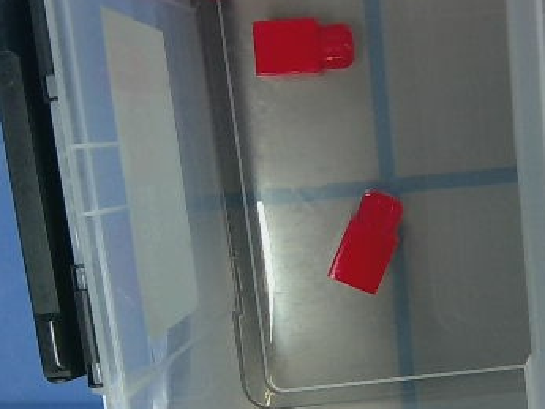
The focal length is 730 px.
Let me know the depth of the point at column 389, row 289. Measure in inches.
About 18.3 in from the camera.
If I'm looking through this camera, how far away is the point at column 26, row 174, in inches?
The depth is 13.1 in.
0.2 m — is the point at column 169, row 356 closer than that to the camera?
No
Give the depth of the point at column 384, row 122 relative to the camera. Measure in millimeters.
The point at column 384, row 122 sits about 457 mm away.
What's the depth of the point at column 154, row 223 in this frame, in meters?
I'd say 0.356 m.
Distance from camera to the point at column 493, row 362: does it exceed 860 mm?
No
